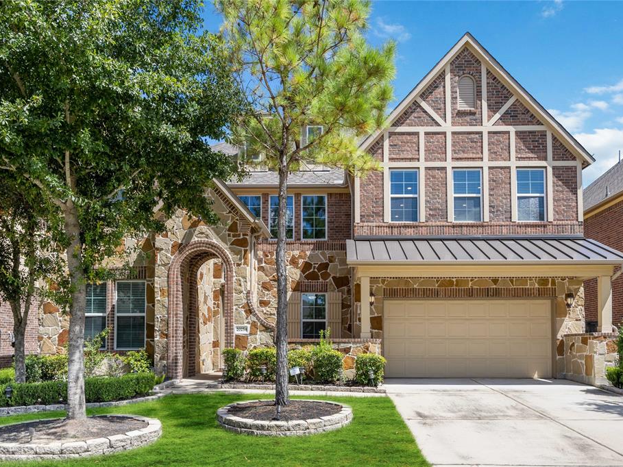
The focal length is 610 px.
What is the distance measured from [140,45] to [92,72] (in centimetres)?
119

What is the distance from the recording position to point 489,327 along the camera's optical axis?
1749cm

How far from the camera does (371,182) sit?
18.0 m

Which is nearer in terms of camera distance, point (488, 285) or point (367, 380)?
point (367, 380)

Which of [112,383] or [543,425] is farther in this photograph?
[112,383]

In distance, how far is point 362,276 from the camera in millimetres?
15773

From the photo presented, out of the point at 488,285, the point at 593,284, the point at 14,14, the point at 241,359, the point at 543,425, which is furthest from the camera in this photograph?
the point at 593,284

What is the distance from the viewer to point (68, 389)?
944cm

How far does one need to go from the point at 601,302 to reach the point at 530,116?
5857mm

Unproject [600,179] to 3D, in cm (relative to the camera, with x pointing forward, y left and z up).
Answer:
(2534, -1218, 230)

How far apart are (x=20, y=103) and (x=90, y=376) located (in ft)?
24.6

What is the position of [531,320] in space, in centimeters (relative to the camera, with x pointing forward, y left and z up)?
(1745, -638, -253)

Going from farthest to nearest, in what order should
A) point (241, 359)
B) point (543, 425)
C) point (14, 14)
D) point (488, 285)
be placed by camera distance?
point (488, 285), point (241, 359), point (543, 425), point (14, 14)

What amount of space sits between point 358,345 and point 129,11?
29.6 ft

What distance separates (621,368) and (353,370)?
6.23 meters

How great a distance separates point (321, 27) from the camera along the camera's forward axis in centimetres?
1080

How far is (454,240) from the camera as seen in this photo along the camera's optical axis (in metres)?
17.5

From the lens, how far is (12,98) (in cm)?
925

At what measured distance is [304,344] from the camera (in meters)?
14.8

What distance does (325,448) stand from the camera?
28.0 ft

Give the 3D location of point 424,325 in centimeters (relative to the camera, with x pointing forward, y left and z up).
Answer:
(1761, -330, -269)

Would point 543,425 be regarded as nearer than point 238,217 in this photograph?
Yes

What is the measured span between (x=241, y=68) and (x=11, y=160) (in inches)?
173
